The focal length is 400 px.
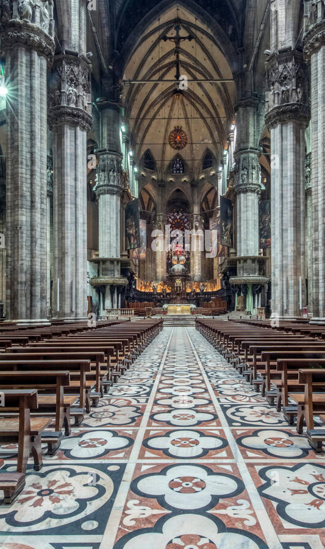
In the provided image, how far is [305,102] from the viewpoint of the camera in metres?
16.7

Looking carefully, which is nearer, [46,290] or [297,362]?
[297,362]

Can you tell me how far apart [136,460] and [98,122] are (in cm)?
2901

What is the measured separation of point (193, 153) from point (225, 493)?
50136mm

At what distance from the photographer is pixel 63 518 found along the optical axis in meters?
2.61

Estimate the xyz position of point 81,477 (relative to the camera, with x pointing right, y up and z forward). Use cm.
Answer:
(-63, -160, 323)

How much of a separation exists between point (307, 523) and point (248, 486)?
0.59 m

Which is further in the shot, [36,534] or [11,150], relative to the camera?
[11,150]

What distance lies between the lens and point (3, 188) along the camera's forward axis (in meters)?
30.0

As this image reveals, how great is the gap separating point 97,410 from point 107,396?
0.82m

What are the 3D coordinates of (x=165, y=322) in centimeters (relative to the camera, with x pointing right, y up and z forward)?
(27, -349, 2923)

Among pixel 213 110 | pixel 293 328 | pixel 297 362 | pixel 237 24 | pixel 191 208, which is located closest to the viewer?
pixel 297 362

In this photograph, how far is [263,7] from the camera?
2496 centimetres

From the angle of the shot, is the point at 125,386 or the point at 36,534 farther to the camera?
the point at 125,386

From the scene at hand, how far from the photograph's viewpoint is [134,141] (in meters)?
40.9

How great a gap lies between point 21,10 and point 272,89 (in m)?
10.3

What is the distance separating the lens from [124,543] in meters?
2.31

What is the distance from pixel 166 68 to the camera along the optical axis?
40.0m

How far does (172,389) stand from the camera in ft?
21.3

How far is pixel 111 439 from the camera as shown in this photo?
412 cm

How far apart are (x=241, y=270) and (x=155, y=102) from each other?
79.9ft

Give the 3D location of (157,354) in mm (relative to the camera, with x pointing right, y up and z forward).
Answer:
(-138, -2315, 11615)

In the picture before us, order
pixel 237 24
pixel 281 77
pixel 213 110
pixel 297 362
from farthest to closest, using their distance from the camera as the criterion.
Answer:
pixel 213 110, pixel 237 24, pixel 281 77, pixel 297 362
